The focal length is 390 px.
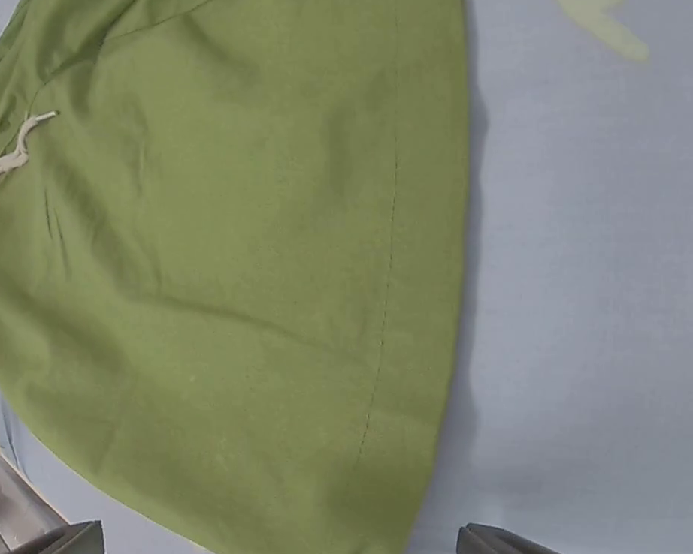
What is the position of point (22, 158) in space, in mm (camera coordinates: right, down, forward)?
(-247, -106, 237)

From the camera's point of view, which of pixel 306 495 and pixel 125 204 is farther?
pixel 125 204

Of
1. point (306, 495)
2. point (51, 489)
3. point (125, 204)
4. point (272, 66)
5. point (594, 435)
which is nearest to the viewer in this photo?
point (594, 435)

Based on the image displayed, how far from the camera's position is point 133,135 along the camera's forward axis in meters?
0.178

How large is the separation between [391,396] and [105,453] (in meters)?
0.136

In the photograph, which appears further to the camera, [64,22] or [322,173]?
[64,22]

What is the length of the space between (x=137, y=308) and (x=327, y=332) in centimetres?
10.5

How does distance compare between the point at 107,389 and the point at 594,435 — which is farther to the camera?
the point at 107,389

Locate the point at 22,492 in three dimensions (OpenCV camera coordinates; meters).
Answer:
(-0.337, 0.221, 0.276)

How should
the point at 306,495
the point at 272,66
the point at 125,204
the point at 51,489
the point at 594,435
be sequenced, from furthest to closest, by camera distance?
the point at 51,489 > the point at 125,204 > the point at 272,66 > the point at 306,495 > the point at 594,435

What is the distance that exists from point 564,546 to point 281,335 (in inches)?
4.12

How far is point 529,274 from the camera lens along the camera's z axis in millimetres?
93

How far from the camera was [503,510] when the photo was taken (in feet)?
0.292

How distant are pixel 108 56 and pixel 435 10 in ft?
0.619

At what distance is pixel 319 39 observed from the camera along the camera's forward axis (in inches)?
5.07

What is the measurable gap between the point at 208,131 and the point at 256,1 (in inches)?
2.39

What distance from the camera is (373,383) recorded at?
4.31 inches

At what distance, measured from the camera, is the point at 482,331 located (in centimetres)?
9.8

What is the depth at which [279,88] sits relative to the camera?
0.444ft

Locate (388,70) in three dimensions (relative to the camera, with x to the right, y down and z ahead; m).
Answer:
(0.014, -0.063, 0.116)

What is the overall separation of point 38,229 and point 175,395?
0.169 metres

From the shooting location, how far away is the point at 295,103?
131mm

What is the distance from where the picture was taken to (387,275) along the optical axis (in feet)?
0.363
